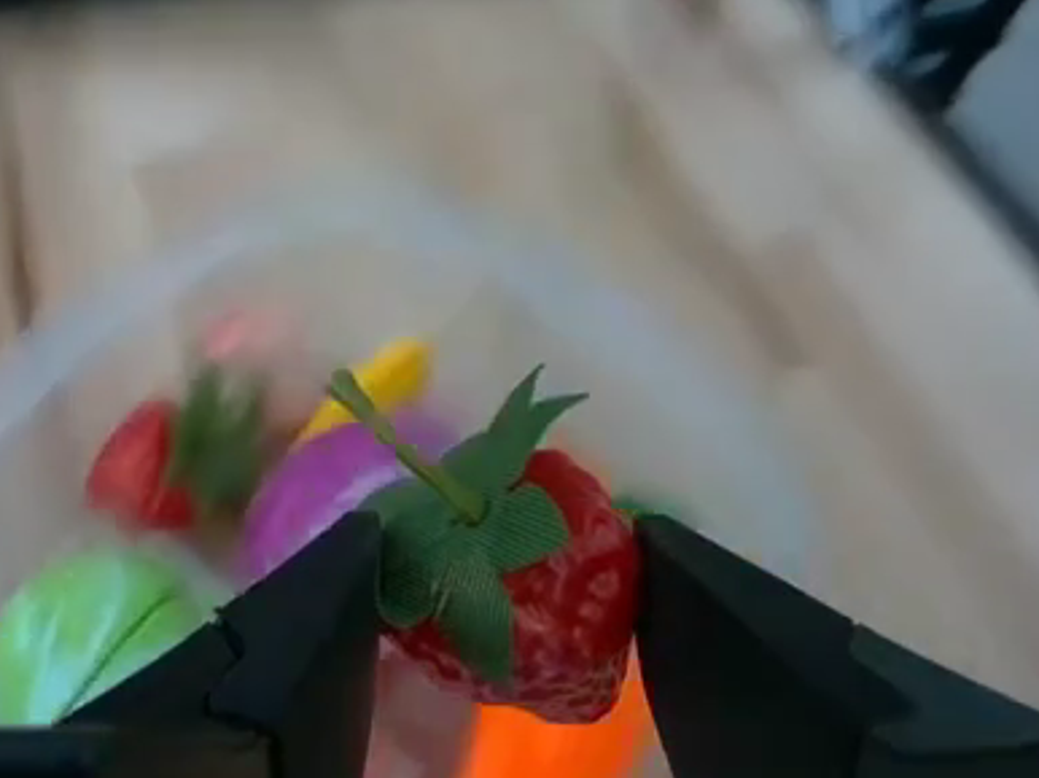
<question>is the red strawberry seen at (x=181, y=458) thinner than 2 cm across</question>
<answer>No</answer>
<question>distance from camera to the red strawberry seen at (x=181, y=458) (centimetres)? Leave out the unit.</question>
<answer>21.1</answer>
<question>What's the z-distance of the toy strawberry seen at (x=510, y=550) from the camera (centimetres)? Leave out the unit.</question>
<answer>9.7</answer>
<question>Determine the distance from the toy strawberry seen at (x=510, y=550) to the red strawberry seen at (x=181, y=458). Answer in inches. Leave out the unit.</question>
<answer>5.2</answer>
